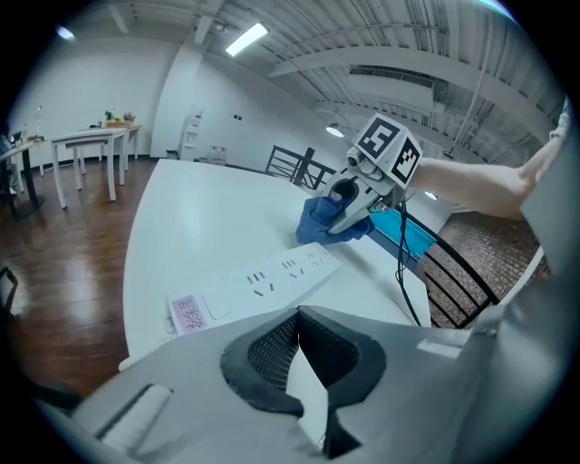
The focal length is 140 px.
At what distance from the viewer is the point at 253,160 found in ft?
10.557

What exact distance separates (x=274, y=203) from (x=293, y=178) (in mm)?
2834

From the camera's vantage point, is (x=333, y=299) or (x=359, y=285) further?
(x=359, y=285)

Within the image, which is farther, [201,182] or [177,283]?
[201,182]

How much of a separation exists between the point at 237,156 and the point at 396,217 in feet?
11.456

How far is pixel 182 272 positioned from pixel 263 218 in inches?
6.79

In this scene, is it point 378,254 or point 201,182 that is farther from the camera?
point 378,254

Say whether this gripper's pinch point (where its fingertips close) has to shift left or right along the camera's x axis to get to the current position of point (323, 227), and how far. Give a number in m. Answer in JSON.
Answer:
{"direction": "right", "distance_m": 0.040}

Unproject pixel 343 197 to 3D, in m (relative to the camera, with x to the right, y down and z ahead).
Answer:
(0.095, -0.068, 0.244)

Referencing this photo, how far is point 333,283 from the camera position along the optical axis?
189 mm

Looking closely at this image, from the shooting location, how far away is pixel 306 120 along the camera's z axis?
10.085 feet

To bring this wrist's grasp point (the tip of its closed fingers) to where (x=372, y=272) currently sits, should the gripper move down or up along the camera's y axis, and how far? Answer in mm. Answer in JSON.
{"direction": "down", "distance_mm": 30}

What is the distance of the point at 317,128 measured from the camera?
3.310 meters

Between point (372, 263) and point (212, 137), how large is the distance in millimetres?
3527

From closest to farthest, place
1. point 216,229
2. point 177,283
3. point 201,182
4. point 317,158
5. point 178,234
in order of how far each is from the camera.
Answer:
1. point 177,283
2. point 178,234
3. point 216,229
4. point 201,182
5. point 317,158

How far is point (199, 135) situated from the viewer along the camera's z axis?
2.153 meters

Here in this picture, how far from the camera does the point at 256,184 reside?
1.390 feet

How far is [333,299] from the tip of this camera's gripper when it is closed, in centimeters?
7.7

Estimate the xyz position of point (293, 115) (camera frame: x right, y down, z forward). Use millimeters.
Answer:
(26, -3035, 2879)

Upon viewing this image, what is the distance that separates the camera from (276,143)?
321.0cm

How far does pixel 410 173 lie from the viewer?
14.1 cm

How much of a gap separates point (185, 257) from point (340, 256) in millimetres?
253

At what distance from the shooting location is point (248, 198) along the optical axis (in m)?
0.307

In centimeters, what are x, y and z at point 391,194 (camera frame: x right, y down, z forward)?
(15.0, -5.9, 17.5)

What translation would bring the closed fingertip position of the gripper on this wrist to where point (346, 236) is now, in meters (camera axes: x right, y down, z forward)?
(0.085, -0.049, 0.113)

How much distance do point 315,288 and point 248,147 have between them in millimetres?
3696

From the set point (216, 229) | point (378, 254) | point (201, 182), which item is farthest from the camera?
point (378, 254)
